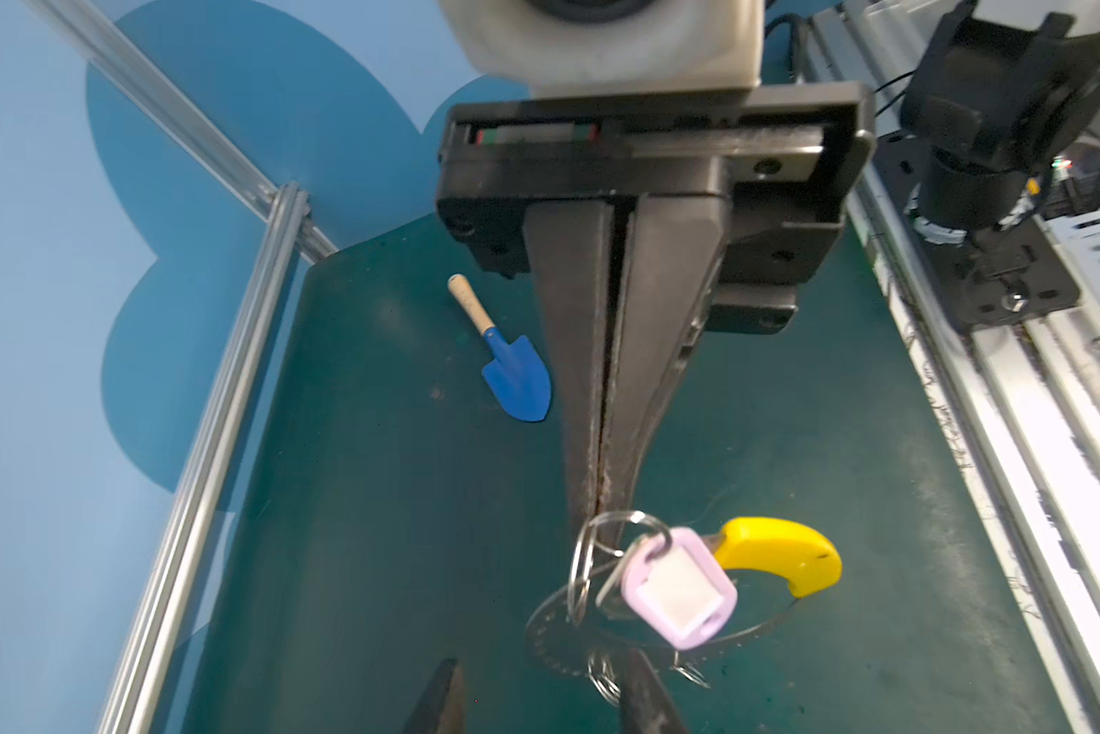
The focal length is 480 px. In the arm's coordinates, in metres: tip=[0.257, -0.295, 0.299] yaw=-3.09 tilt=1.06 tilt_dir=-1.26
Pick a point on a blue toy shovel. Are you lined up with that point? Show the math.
Blue toy shovel: pixel (515, 373)
Spot straight below the gripper: (714, 697)
Error right in the image ≈ -0.139 m
Error up in the image ≈ 0.270 m
Image right, in the arm's axes = (cos(yaw), sin(yaw)) = (cos(-3.09), sin(-3.09)) = (-0.999, -0.052)
Image up, in the arm's axes = (-sin(yaw), cos(yaw)) = (0.052, -0.999)
Move = error right × image right + error up × image up = -0.139 × (-0.999, -0.052) + 0.270 × (0.052, -0.999) = (0.153, -0.263) m
Goal = tip + move = (0.257, -0.295) + (0.153, -0.263) = (0.410, -0.558) m
Distance to move = √(0.153² + (-0.263)²) = 0.304 m
Lined up (within 0.02 m)? 0.304 ≥ 0.02, so no
